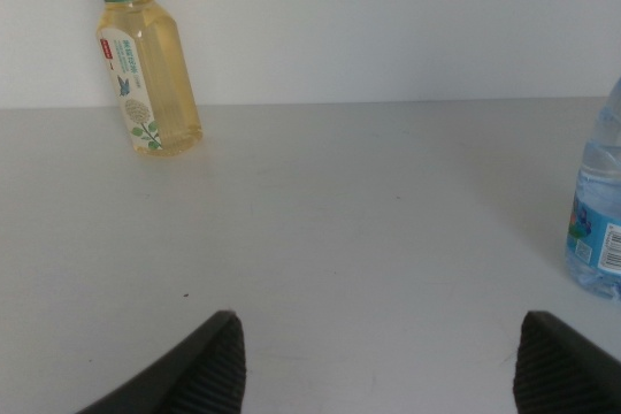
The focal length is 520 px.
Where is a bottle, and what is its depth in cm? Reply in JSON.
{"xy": [138, 36], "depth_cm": 46.8}
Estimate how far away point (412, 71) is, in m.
0.599
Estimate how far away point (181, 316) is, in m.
0.341
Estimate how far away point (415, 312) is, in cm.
33.3
